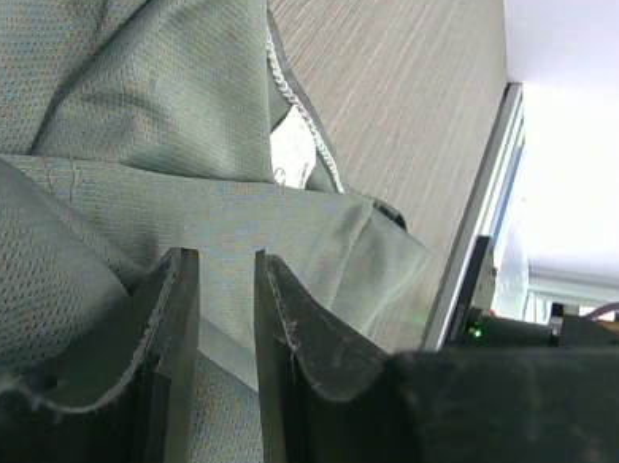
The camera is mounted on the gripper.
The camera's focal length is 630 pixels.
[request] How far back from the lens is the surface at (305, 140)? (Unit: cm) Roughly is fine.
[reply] 23 cm
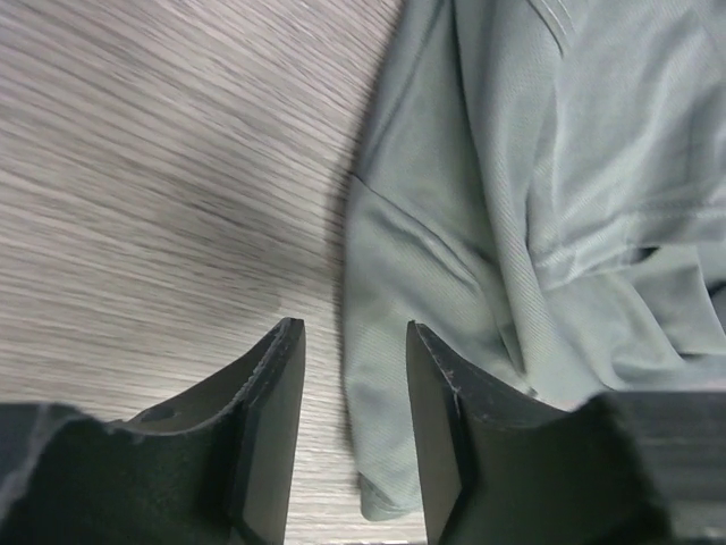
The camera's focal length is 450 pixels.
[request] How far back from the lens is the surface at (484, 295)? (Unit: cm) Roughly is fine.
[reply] 20 cm
